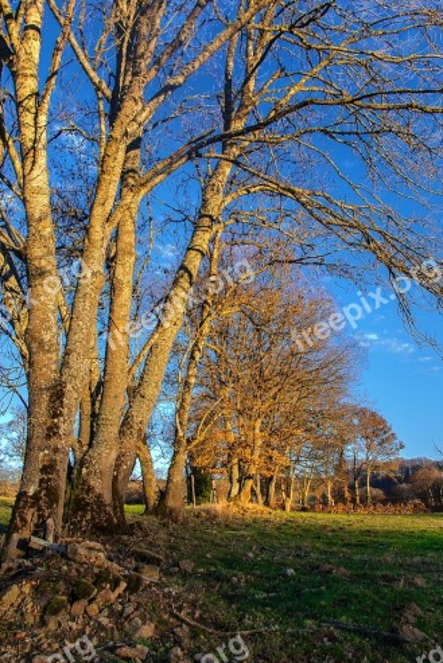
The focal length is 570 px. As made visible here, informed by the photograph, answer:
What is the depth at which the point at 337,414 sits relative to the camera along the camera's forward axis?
93.0 ft

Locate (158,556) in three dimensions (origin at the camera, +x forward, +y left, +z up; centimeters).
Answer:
(611, 69, -245)

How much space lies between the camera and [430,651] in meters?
4.12

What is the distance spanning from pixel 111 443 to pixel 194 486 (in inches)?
620

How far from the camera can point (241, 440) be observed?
21.4 meters

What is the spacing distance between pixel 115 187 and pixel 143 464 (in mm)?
8641

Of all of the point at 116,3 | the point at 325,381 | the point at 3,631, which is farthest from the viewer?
the point at 325,381

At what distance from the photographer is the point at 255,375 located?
74.5 feet

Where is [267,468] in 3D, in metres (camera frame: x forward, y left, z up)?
(22.71, -1.84, -5.53)

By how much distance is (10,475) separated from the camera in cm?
6802

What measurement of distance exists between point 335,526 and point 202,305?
22.3 ft

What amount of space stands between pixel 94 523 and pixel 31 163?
4809mm

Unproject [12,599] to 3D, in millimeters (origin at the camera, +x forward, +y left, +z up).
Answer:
(4419, 1657, -2129)

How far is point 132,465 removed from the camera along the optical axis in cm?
934

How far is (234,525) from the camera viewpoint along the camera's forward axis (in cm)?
1246

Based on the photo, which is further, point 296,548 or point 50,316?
point 296,548

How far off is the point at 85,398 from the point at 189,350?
18.8ft

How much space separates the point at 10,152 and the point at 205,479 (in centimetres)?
1804

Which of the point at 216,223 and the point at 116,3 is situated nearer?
the point at 116,3

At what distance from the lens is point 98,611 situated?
4431 millimetres

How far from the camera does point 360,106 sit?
25.7ft

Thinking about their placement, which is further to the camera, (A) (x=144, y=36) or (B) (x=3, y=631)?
(A) (x=144, y=36)

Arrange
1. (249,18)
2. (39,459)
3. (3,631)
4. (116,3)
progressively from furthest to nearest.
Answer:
(116,3)
(249,18)
(39,459)
(3,631)
